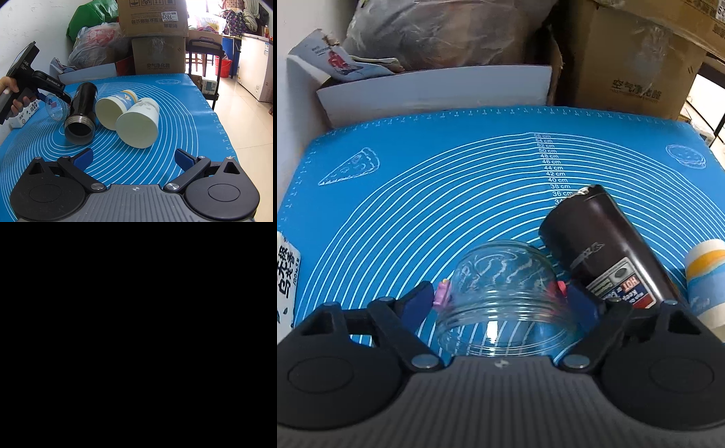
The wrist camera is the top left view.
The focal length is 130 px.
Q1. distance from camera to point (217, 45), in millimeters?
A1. Its depth is about 448 millimeters.

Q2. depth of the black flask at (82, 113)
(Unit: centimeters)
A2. It's about 23.1 centimeters away.

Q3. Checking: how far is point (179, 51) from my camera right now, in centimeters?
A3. 48.5 centimeters.

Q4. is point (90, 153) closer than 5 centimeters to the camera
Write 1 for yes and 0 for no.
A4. 0

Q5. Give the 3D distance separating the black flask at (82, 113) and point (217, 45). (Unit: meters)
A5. About 0.644 meters apart.

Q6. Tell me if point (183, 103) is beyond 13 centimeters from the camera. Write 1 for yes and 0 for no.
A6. 1

